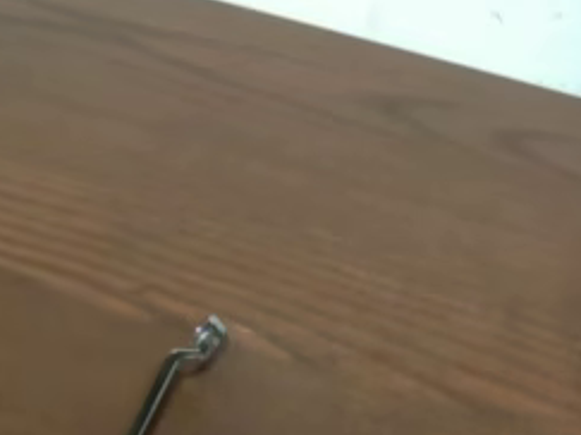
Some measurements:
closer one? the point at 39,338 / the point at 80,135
point at 39,338
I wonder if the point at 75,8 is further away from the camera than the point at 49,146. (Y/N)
Y
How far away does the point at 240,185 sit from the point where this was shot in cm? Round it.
42
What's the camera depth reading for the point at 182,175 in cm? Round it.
42
